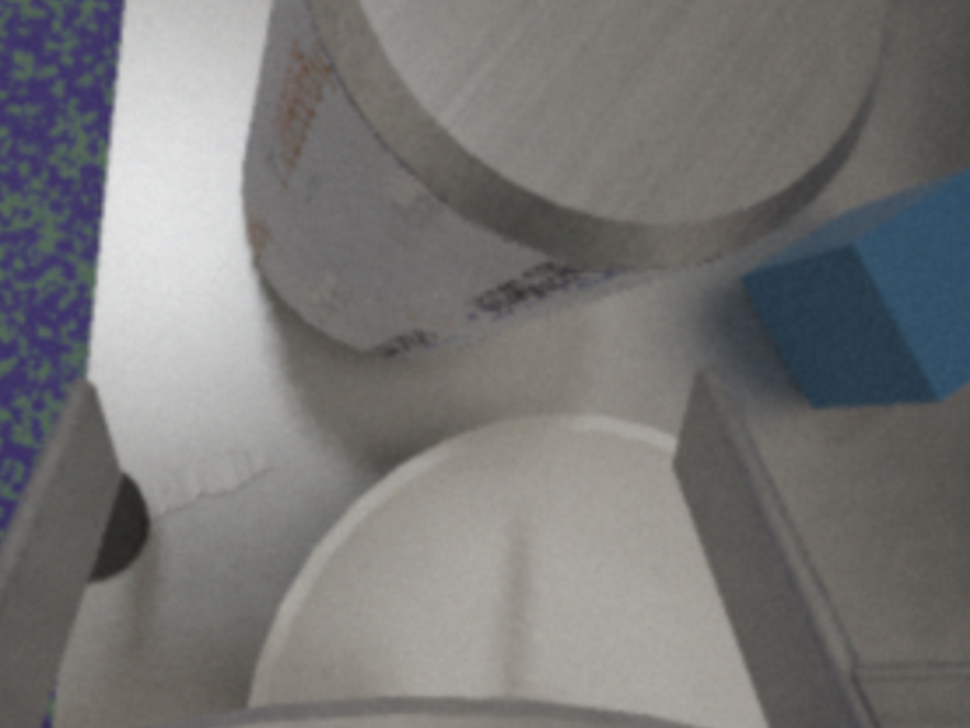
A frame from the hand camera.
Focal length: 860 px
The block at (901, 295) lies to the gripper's right.
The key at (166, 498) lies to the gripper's left.
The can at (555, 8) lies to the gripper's right.
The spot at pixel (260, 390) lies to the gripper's left.
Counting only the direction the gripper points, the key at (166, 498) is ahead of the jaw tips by 0.038 meters.
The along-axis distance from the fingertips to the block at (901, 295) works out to 0.066 meters.
